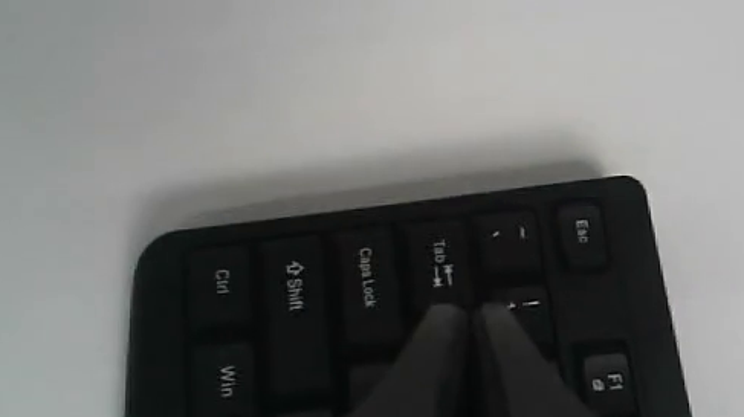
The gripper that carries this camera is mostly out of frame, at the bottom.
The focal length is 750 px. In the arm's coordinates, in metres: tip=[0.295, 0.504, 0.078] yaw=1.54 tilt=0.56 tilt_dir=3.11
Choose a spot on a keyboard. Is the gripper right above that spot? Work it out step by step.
Keyboard: pixel (269, 326)
Where the gripper would land: (457, 376)
Error right in the picture ~ -0.048 m
Error up in the picture ~ 0.013 m
Picture right, in the arm's axes = (cos(yaw), sin(yaw)) = (cos(1.54), sin(1.54)) = (0.031, 1.000)
Picture up, in the arm's axes = (-sin(yaw), cos(yaw)) = (-1.000, 0.031)
Move = error right * picture right + error up * picture up = -0.048 * (0.031, 1.000) + 0.013 * (-1.000, 0.031) = (-0.014, -0.048) m
Target = tip + move = (0.295, 0.504) + (-0.014, -0.048) = (0.281, 0.456) m
Distance to move = sqrt((-0.014)**2 + (-0.048)**2) = 0.050 m
Lined up (within 0.02 m)? 0.050 >= 0.02, so no
